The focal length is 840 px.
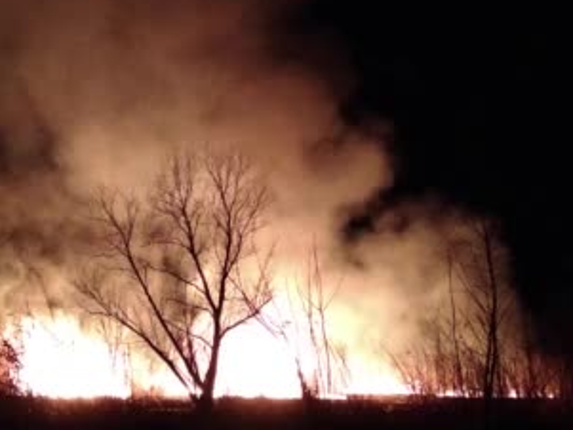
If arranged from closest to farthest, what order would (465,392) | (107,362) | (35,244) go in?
(465,392) → (107,362) → (35,244)

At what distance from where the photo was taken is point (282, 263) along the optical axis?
1476 centimetres

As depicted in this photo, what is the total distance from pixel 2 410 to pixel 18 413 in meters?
0.47

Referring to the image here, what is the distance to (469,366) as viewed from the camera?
1113 cm

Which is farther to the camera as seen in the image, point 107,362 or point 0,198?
point 0,198

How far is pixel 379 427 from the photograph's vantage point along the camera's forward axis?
8567 millimetres

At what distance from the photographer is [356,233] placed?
51.1 feet

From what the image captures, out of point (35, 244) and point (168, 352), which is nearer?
point (168, 352)

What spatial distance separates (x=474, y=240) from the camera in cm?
1474

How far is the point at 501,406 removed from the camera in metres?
9.71

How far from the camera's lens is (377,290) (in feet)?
48.9

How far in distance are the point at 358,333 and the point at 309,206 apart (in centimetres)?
247

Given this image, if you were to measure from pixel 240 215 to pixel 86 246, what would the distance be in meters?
3.71

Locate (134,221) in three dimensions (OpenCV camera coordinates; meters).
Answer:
(-2.68, 0.12, 14.66)

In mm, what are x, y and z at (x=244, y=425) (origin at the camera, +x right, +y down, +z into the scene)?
(-446, 2234, 8924)

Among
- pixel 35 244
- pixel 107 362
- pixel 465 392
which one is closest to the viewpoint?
pixel 465 392

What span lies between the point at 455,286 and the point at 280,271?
10.2ft

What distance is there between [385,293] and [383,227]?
135 centimetres

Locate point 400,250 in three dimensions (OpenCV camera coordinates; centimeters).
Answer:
(205, 63, 1522)

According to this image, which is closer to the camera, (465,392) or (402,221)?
(465,392)

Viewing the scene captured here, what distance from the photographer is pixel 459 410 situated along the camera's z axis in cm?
984

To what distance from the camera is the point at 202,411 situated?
9.63 meters

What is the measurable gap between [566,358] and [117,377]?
654 centimetres
